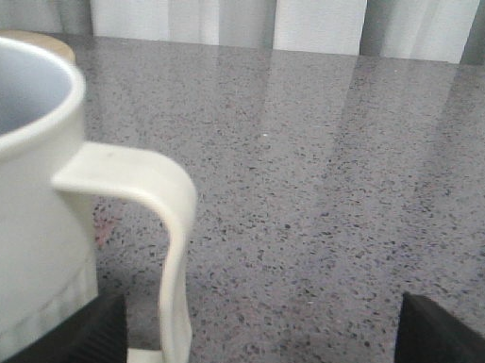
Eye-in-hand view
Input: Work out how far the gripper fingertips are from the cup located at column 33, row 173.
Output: 0.067 m
